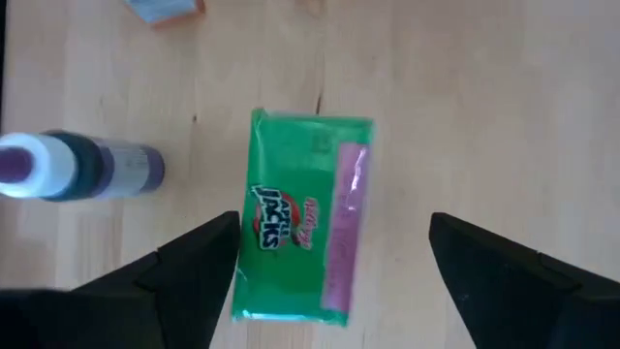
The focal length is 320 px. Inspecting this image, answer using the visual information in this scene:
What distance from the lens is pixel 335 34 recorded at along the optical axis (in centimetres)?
22.4

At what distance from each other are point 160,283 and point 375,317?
0.193 m

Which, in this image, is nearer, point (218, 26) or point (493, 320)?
point (493, 320)

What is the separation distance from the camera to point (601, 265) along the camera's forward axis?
21.8cm

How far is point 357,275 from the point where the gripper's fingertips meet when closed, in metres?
0.126

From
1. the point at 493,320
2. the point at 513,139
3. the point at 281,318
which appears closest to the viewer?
the point at 493,320

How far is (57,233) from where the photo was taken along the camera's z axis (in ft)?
0.743

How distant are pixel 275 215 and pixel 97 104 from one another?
20.2 cm

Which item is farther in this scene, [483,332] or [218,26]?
[218,26]

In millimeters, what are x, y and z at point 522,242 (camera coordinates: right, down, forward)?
(150, 49, 219)

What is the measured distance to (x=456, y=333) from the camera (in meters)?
0.219

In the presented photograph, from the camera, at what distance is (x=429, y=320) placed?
219mm

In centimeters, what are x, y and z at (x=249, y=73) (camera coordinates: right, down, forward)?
(-4.2, -7.1, 22.5)

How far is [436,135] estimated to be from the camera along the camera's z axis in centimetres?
22.1

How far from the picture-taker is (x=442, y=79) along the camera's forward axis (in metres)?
0.222

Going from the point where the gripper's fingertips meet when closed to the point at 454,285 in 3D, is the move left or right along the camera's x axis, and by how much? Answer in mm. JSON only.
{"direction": "right", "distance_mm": 32}

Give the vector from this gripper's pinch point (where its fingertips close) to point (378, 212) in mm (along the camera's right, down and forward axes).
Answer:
(38, 9, 112)

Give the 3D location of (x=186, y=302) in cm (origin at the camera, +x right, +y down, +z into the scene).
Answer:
(-2.7, 2.9, 7.0)

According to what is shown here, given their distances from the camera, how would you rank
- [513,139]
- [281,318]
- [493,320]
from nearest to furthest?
[493,320]
[281,318]
[513,139]

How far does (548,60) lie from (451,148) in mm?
93

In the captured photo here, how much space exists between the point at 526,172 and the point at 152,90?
27.2 centimetres

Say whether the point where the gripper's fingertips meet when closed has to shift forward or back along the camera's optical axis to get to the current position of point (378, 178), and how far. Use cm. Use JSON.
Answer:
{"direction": "forward", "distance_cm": 11.2}

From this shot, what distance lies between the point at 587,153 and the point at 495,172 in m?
0.066

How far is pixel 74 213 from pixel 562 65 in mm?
365

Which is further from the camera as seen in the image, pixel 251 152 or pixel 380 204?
pixel 380 204

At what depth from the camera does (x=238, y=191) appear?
0.733ft

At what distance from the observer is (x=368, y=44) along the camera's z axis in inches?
8.79
